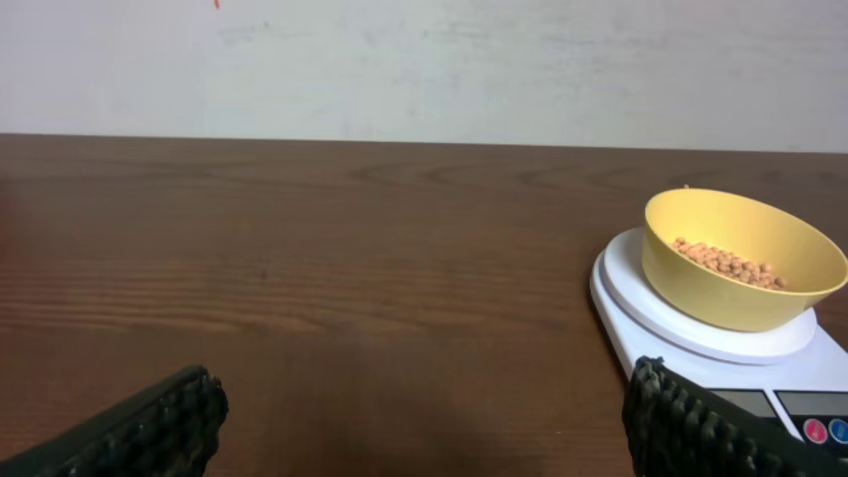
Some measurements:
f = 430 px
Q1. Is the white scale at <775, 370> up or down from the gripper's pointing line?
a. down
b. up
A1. a

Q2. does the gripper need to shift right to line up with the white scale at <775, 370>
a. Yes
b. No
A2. a

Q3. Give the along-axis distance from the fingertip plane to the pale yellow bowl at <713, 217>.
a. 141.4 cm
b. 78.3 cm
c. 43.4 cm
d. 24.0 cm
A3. d

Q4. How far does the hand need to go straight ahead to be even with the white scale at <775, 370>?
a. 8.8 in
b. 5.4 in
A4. b

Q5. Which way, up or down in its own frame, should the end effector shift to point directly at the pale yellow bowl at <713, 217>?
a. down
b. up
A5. a

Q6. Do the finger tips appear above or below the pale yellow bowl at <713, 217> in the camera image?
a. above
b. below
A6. b

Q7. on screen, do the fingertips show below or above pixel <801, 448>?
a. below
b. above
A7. b

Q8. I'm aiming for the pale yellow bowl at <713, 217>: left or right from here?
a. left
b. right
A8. b

